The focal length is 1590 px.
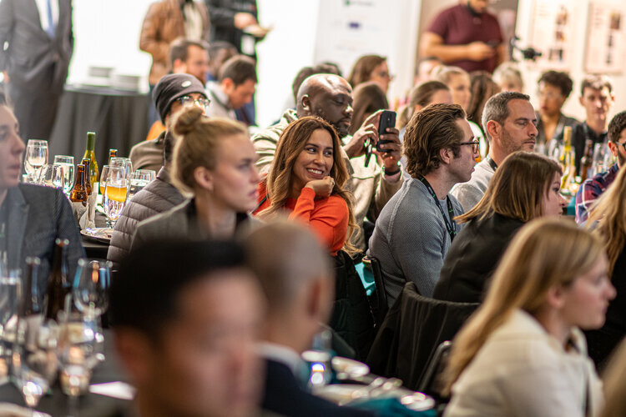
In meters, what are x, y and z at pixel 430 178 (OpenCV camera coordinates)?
(0.49, -0.13, 6.70)

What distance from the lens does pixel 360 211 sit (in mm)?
8122

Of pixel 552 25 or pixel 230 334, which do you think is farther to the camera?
pixel 552 25

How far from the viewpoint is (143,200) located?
5.92 metres

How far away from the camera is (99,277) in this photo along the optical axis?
3.68 m

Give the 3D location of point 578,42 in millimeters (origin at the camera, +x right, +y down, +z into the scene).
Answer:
(3211, -2011, 19191)

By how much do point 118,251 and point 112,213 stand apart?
126 cm

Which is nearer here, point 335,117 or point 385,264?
point 385,264

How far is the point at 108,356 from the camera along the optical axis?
383 cm

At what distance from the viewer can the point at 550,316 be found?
11.4 feet

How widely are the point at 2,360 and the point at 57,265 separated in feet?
2.32

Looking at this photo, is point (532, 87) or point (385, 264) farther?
point (532, 87)

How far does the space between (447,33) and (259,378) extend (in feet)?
48.2

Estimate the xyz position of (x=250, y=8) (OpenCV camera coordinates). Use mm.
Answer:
(-633, -2036, 16183)

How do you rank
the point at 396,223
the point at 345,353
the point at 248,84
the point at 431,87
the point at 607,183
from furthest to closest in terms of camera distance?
the point at 248,84, the point at 431,87, the point at 607,183, the point at 396,223, the point at 345,353

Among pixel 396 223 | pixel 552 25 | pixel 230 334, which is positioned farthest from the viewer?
pixel 552 25

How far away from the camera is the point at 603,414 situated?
8.54 ft

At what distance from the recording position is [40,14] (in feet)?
42.0

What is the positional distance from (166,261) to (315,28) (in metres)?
16.3

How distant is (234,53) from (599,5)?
17.7 ft

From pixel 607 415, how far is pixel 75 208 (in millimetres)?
4829

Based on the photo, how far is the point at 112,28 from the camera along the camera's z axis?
16350 mm

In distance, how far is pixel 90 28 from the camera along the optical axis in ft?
53.0
